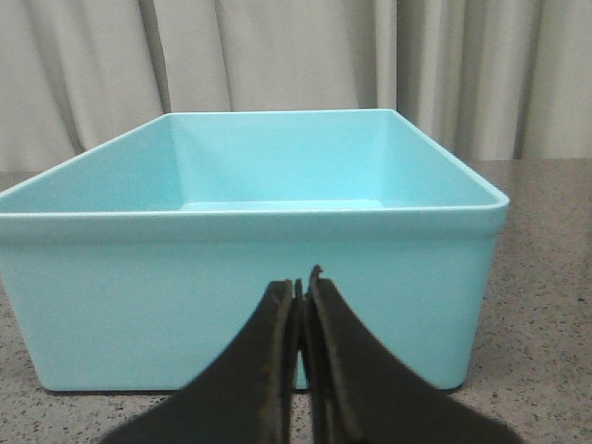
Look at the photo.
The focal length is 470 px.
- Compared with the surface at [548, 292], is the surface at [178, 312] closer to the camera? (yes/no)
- Yes
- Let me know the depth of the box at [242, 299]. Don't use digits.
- Twenty-two centimetres
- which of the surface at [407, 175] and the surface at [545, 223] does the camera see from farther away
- The surface at [545, 223]
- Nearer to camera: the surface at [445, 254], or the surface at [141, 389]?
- The surface at [445, 254]
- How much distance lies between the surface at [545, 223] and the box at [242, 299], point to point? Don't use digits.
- Thirty-five centimetres
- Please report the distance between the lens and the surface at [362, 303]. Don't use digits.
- Twenty-two centimetres
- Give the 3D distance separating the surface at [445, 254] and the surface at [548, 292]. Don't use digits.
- Seventeen centimetres
